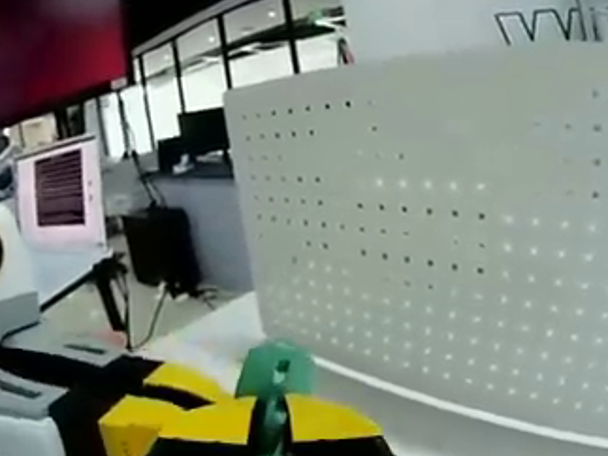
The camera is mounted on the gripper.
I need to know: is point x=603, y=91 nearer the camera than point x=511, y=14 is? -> yes
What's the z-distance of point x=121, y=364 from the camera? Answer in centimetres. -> 14.9
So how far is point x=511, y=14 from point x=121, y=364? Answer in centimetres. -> 277.5
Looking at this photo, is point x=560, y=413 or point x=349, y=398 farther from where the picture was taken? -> point x=349, y=398
